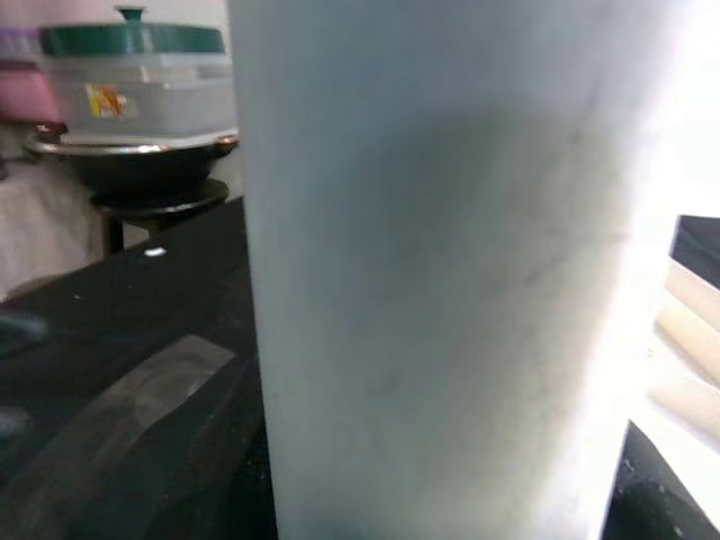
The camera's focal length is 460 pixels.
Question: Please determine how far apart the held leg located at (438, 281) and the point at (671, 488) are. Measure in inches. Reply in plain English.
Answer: The estimated distance from the point at (671, 488) to the held leg located at (438, 281) is 1.8 inches.

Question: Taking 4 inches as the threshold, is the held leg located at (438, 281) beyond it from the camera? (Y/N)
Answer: N

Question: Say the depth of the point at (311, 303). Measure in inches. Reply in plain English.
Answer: The distance from the camera to the point at (311, 303) is 2.1 inches.

